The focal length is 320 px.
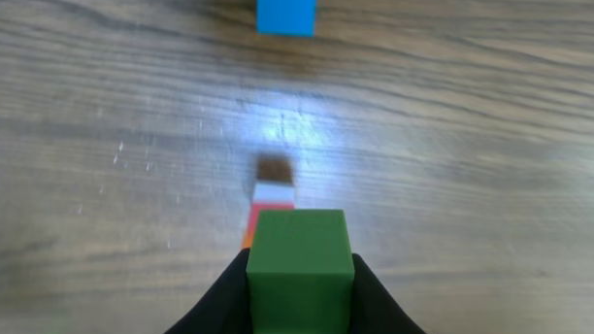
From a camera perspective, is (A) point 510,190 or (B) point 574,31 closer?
(B) point 574,31

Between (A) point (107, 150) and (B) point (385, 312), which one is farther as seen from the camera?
(A) point (107, 150)

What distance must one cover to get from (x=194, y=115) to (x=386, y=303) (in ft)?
0.535

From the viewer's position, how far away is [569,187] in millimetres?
222

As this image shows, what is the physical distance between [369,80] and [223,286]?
15.1 cm

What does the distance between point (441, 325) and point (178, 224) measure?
24.8 centimetres

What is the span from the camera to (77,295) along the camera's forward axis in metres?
0.263

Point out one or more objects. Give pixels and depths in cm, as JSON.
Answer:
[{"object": "green cube", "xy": [300, 251], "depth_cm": 8.0}]

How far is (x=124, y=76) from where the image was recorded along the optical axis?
0.599 ft

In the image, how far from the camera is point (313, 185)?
217 millimetres

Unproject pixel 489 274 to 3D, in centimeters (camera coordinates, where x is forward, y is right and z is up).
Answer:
(25.8, 15.9, -8.8)

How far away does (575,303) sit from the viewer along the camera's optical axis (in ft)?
0.908

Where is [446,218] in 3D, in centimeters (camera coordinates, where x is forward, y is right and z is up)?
(23.2, 11.0, -3.8)

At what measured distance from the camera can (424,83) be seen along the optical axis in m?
0.187

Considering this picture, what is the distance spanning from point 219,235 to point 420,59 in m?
0.179

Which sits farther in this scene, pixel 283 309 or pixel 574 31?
pixel 574 31

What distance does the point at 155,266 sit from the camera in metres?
0.249

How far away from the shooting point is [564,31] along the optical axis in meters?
0.176
